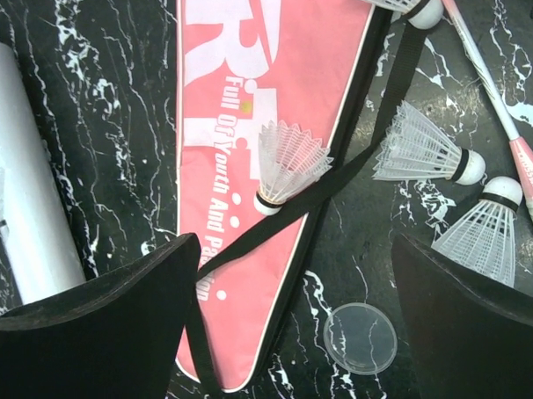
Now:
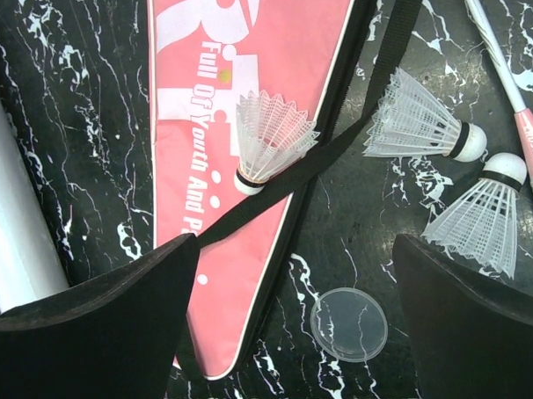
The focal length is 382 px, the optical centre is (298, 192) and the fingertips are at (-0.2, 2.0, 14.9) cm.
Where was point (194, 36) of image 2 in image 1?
[219, 71]
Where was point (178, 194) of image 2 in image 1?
[200, 214]
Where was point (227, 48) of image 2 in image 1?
[248, 82]
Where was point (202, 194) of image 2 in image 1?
[223, 215]
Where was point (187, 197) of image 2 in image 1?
[209, 217]
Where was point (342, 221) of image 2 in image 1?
[353, 239]
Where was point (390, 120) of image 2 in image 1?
[397, 147]
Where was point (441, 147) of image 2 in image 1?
[443, 171]
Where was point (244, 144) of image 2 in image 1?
[265, 168]
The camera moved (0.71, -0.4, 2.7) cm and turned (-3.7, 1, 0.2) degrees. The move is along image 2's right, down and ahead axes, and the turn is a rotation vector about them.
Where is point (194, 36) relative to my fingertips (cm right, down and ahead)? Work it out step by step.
Same point in image 1: (219, 71)
Lens distortion: small
With the camera's turn undone = (219, 71) rotated by (3.7, -1, -0.2) degrees = (210, 43)
Disparity in x = 210 - 194 = 16 px
Pixels from centre = 210 - 298 = -88 px
Depth = (focal length * move right - pixels from centre * move ahead) / disparity = (382 * 0.71 - (-88) * 2.7) / 16 = (271.22 - (-237.6)) / 16 = 508.82 / 16 = 31.8 cm
Right of the camera: about -8.7 cm
Down from the camera: about -13.2 cm
Offset = (right, down, depth) - fingertips = (-8.7, -13.2, 31.8) - (-0.2, 2.0, 14.9) = (-8.5, -15.2, 16.9) cm
Would the fingertips close on that exact spot? no
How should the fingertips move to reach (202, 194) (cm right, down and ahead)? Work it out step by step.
Same point in image 1: (223, 215)
Lens distortion: small
With the camera's turn undone = (223, 215) rotated by (3.7, -1, -0.2) degrees = (216, 191)
Disparity in x = 216 - 202 = 14 px
Pixels from centre = 216 - 298 = -82 px
Depth = (focal length * move right - pixels from centre * move ahead) / disparity = (382 * 0.71 - (-82) * 2.7) / 14 = (271.22 - (-221.4)) / 14 = 492.62 / 14 = 35.2 cm
Right of the camera = (x - centre x) * depth / focal length = (202 - 298) * 35.2 / 382 = -8.8 cm
Down from the camera = (y - centre y) * depth / focal length = (194 - 192) * 35.2 / 382 = 0.2 cm
Offset = (right, down, depth) - fingertips = (-8.8, 0.2, 35.2) - (-0.2, 2.0, 14.9) = (-8.6, -1.8, 20.3) cm
Would the fingertips close on that exact spot? no
